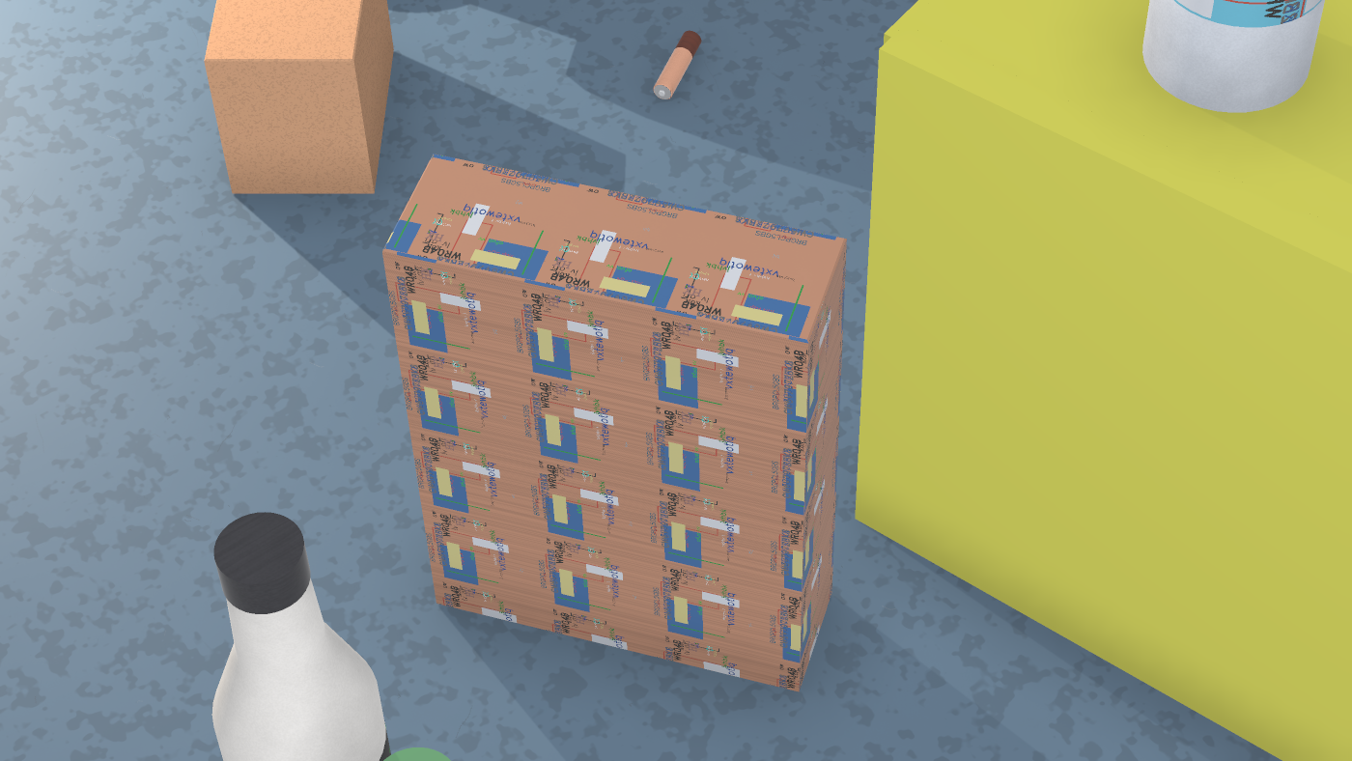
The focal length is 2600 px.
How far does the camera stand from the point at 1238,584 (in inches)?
39.91

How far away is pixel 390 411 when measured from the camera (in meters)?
1.20

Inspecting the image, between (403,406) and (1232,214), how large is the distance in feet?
1.49

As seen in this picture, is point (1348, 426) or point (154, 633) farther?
point (154, 633)

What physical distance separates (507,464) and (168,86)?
0.41 meters

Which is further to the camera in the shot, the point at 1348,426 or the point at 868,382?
the point at 868,382

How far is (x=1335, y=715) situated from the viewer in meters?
1.03

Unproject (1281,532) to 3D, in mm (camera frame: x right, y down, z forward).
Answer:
(228, 57, 977)

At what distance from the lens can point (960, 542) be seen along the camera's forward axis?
3.662ft

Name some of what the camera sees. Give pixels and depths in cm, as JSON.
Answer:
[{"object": "box", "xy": [300, 93], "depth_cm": 124.5}]

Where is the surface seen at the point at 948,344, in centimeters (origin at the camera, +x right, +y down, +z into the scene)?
(10.8, -1.4, 103.2)

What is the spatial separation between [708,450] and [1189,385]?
18.2 cm

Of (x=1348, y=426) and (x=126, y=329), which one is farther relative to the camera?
(x=126, y=329)

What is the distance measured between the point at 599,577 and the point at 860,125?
347mm

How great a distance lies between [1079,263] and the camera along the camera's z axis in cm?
95.1

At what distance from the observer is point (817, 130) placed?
131.9cm

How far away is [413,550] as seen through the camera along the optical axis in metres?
1.15

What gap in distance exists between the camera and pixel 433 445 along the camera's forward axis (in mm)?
1044
